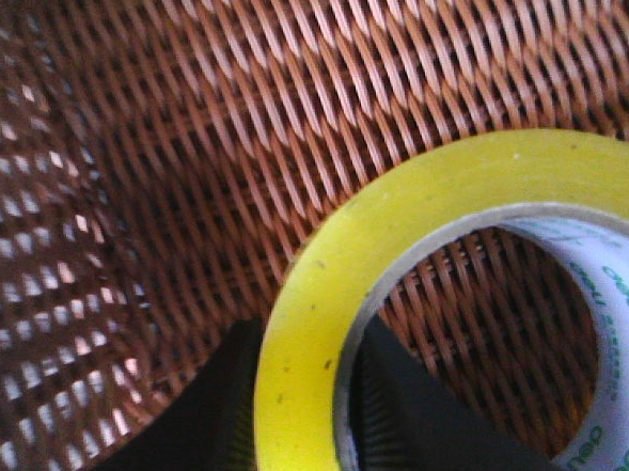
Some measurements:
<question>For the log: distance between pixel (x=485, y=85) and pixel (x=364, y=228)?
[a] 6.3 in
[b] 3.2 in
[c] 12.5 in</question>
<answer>[b]</answer>
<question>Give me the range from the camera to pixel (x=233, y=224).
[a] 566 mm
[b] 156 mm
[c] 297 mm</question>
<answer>[b]</answer>
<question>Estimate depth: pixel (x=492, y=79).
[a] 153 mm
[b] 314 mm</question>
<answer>[a]</answer>
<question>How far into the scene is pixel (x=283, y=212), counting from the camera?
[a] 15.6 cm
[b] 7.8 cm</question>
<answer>[a]</answer>
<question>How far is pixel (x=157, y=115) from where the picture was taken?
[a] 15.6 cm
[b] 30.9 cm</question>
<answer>[a]</answer>
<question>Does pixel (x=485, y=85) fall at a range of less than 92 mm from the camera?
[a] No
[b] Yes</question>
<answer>[a]</answer>
